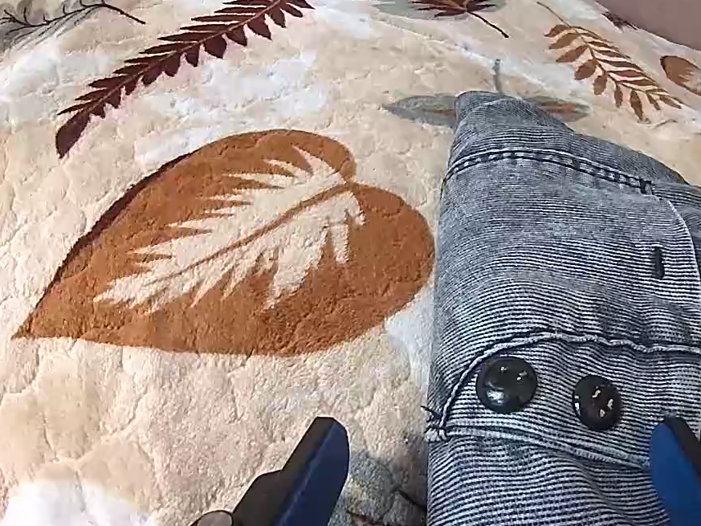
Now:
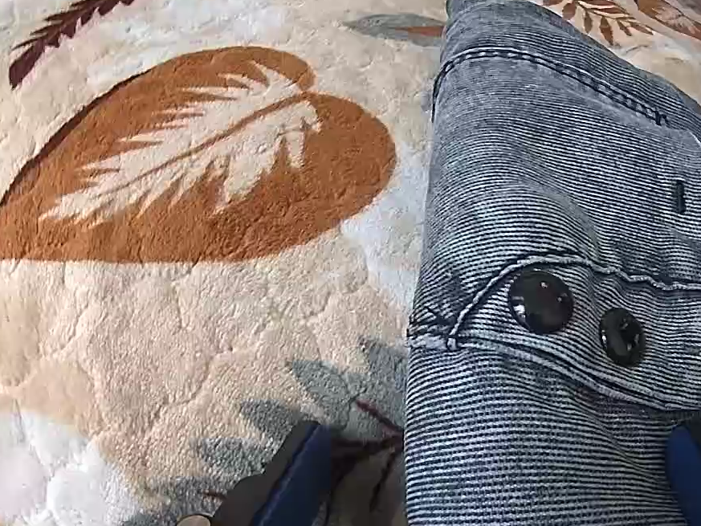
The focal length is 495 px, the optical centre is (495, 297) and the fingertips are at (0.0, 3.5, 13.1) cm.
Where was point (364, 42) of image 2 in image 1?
[404, 127]
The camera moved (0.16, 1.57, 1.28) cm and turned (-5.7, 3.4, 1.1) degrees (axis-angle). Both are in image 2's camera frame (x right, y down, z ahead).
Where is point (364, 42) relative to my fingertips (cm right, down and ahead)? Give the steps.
In image 1: (404, 127)
Lens distortion: too large to triangulate
Depth by eye ≈ 21.1 cm
Right of the camera ≈ -6.3 cm
Down from the camera ≈ -12.3 cm
From the fingertips = (right, down, depth) − fingertips = (-6.3, -12.3, 21.1) − (0.0, 3.5, 13.1) = (-6.3, -15.8, 8.0) cm
Between the fingers? no
